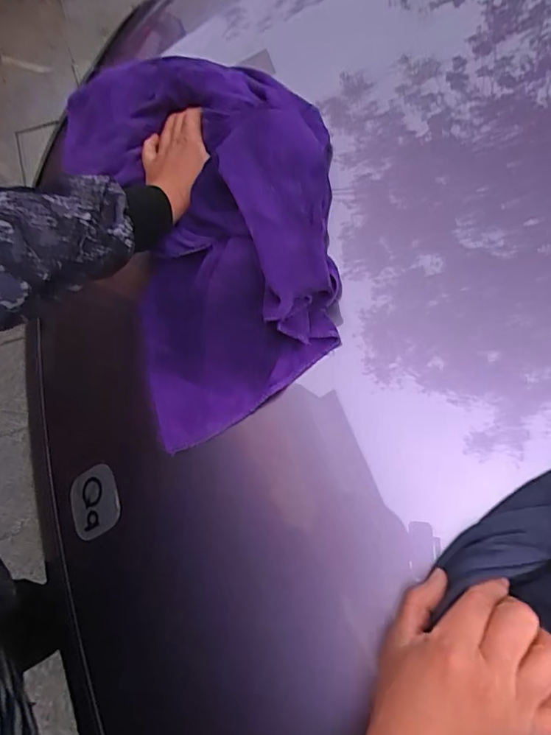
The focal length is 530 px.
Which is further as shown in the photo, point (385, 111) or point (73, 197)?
point (385, 111)

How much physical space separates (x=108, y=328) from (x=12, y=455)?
0.848 m

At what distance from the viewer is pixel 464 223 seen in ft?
8.330

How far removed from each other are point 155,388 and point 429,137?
218.5 centimetres

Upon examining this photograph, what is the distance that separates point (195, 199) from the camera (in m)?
0.565

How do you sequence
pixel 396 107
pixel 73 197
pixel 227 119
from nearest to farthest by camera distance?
pixel 73 197 < pixel 227 119 < pixel 396 107

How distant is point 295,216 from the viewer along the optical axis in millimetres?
551

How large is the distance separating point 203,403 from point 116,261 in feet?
0.546

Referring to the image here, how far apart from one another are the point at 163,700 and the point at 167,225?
62.6 cm

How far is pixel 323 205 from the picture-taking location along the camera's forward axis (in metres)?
0.556

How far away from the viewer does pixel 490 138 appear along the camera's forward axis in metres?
2.235

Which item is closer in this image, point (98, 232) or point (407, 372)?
point (98, 232)

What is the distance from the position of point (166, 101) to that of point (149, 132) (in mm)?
44

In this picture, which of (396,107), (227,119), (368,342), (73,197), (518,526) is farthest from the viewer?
(396,107)

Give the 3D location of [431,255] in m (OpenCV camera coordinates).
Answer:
(0.738, -0.528, 2.491)

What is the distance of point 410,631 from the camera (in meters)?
0.392

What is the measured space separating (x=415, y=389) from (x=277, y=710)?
171.2 centimetres

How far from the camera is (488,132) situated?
86.07 inches

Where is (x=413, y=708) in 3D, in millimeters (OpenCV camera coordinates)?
(92, 226, 349)

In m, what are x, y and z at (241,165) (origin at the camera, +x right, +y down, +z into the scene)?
(-0.036, -0.211, 0.548)

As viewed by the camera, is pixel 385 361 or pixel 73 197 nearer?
pixel 73 197

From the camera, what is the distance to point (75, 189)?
0.493 meters

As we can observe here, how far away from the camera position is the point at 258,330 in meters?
0.544
